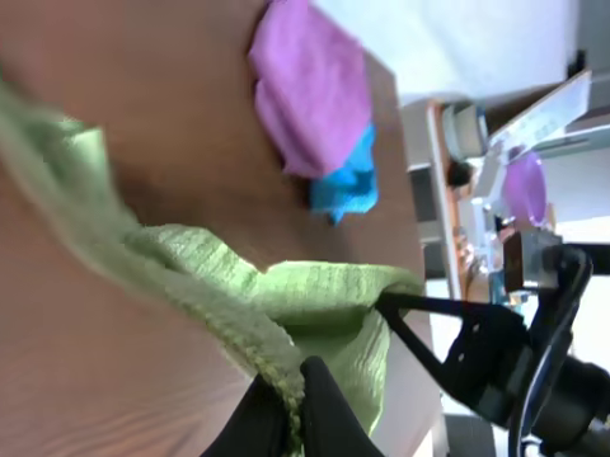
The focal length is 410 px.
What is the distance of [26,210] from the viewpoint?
25.8 centimetres

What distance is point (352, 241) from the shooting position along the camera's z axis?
680 mm

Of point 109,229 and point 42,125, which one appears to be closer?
point 42,125

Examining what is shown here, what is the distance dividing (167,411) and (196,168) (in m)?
0.218

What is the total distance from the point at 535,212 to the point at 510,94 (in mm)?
624

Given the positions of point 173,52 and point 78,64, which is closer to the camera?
point 78,64

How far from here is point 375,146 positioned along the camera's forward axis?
32.22 inches

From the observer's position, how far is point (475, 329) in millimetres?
267

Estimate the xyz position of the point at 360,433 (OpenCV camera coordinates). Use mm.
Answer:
(8, 30, 60)

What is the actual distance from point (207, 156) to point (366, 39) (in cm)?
57.8

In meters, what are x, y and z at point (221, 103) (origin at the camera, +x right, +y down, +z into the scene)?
(-0.089, -0.134, 0.438)

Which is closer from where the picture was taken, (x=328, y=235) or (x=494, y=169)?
(x=328, y=235)

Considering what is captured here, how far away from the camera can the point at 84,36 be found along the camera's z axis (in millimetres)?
308

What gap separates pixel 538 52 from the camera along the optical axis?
1.082 m

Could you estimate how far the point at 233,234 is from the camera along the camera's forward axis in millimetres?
429

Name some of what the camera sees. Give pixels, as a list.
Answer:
- cloth (186,274)

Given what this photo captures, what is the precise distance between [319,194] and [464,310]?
322mm

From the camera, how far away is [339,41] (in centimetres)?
61.3
